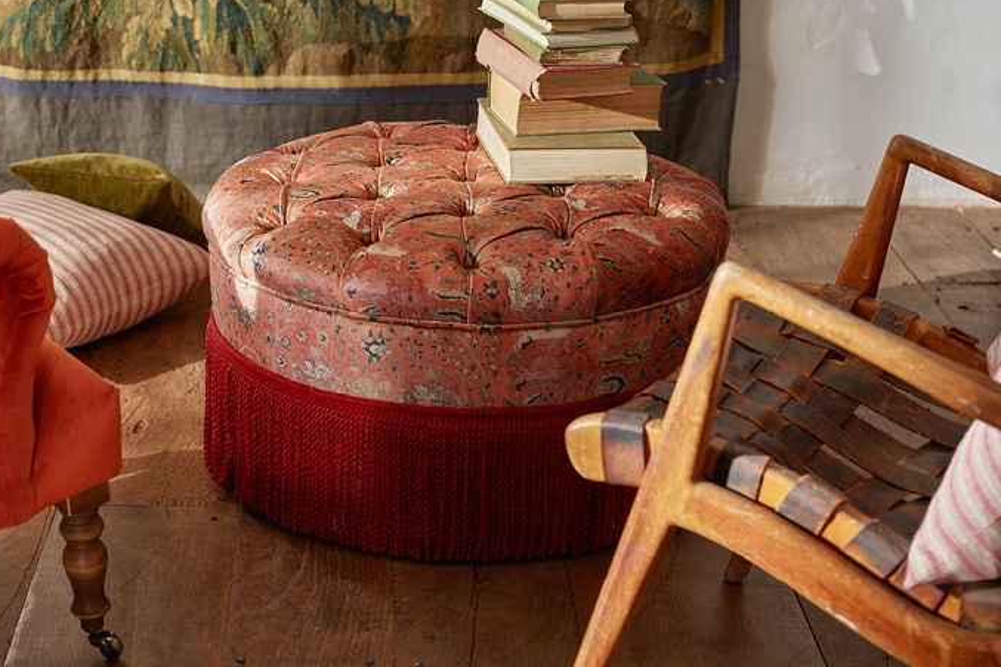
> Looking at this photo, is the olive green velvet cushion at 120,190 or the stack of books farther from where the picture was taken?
olive green velvet cushion
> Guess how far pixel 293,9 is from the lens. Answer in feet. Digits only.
11.2
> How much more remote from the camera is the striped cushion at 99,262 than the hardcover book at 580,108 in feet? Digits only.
1.3
